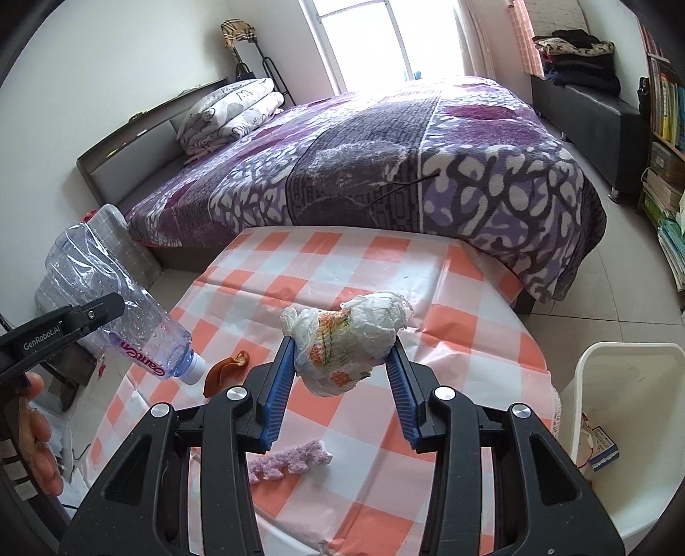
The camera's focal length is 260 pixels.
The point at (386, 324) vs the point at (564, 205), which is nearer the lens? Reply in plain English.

Of the point at (386, 324) and the point at (564, 205), the lower depth value goes to the point at (386, 324).

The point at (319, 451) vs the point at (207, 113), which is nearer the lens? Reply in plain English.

Of the point at (319, 451) and the point at (207, 113), the lower depth value goes to the point at (319, 451).

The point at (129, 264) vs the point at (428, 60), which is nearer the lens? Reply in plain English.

Of the point at (129, 264) and the point at (428, 60), the lower depth value goes to the point at (129, 264).

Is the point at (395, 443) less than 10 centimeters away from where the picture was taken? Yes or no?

no

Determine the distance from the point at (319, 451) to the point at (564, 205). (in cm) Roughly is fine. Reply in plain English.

Between the point at (319, 451) and the point at (564, 205), the distance is 43 centimeters.

